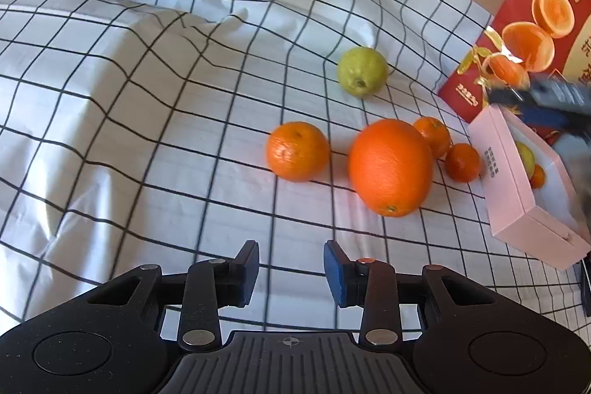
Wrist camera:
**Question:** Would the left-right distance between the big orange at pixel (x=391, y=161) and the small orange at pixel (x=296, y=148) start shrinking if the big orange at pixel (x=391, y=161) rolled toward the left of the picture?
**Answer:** yes

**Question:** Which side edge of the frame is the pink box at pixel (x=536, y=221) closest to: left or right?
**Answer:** right

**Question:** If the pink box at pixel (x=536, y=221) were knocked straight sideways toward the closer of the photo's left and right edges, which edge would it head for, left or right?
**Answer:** right

